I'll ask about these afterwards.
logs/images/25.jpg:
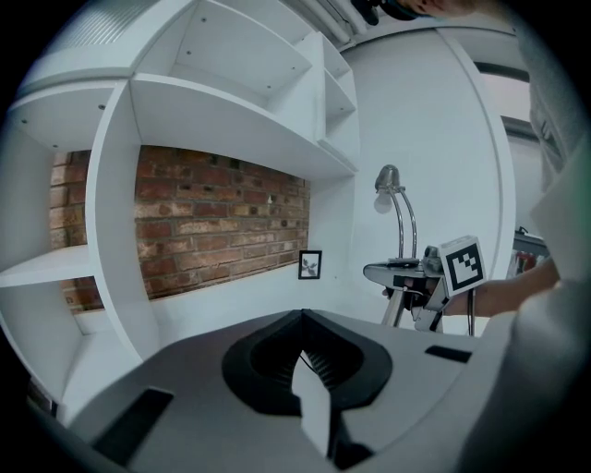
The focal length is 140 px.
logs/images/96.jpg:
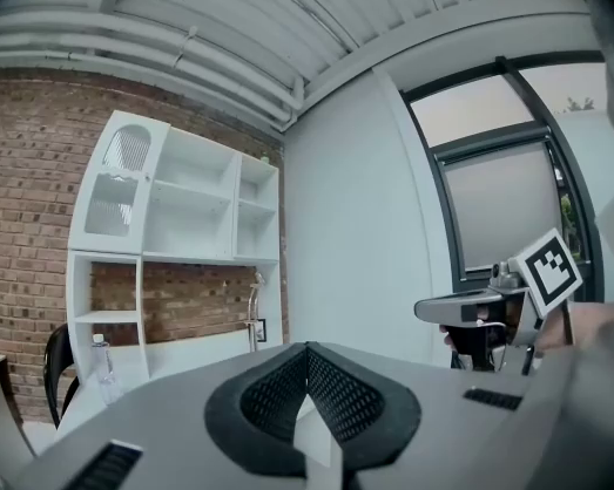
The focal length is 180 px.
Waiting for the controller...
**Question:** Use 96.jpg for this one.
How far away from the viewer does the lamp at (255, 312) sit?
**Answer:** approximately 112.7 centimetres

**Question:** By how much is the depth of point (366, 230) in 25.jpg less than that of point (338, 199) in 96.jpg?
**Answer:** 62.4 centimetres

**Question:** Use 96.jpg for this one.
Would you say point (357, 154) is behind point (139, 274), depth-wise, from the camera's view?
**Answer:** yes

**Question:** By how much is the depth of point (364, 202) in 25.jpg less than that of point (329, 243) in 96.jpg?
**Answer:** 65.5 centimetres

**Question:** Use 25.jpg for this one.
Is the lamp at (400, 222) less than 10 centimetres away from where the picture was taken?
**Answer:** no

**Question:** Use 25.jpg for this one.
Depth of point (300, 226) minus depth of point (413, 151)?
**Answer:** approximately 36.9 centimetres

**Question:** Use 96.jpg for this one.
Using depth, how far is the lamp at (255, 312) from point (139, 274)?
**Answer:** approximately 76.3 centimetres

